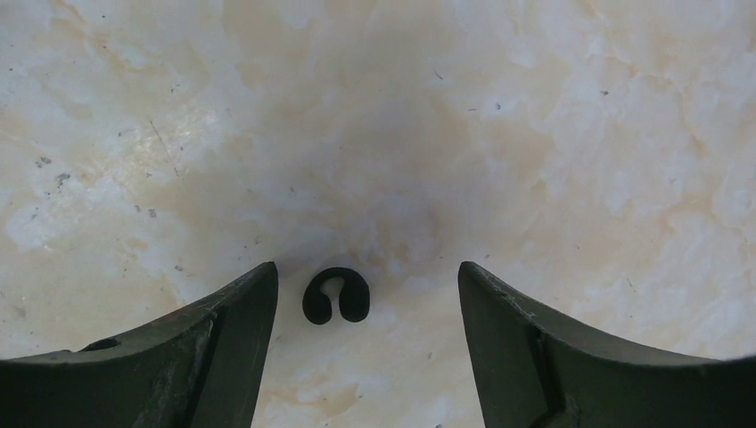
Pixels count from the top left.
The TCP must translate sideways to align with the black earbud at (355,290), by 0.2 inches left.
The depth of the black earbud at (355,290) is 6.3 inches.
